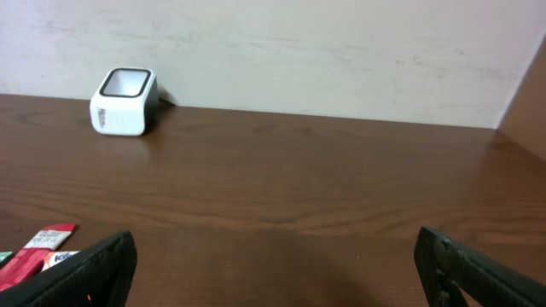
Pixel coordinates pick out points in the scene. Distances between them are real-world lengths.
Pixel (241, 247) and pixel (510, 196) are 398 millimetres apart.
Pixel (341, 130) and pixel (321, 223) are 270 millimetres apart.
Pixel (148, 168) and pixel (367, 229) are 307 millimetres apart.
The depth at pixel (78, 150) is 422 millimetres.
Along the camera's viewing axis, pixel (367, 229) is 324 millimetres out.
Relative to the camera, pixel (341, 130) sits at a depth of 551 millimetres.
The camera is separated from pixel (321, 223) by 328 millimetres.
